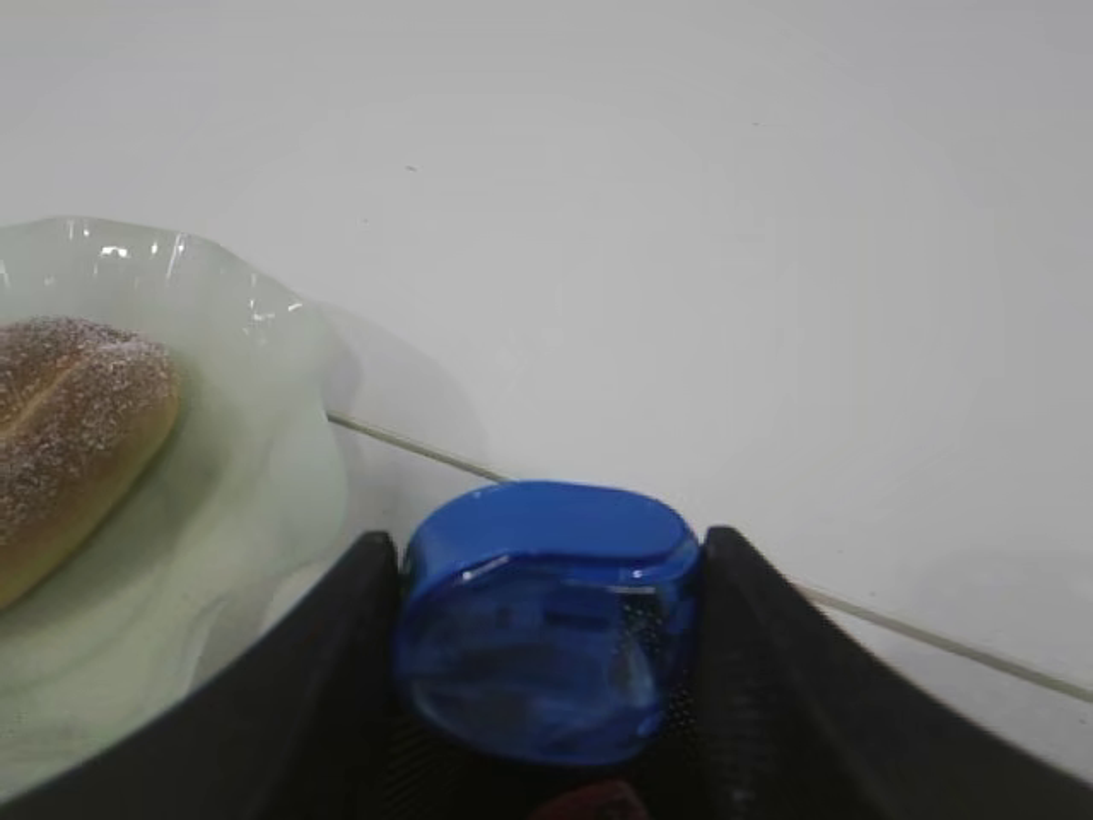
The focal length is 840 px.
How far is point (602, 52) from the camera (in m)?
0.52
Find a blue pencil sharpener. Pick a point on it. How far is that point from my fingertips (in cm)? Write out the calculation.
Where the fingertips would meet: at (542, 553), depth ≈ 12.1 cm
Blue pencil sharpener: at (543, 639), depth ≈ 10.9 cm
Ahead = object depth − fingertip depth = 10.9 − 12.1 = -1.2 cm
Right of the fingertips ≈ 0.0 cm
Down from the fingertips ≈ 0.9 cm
Total distance = √(ahead² + right² + down²) = √((-1.2)² + 0.0² + 0.9²) = 1.5 cm
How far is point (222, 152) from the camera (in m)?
0.44
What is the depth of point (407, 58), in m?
0.51
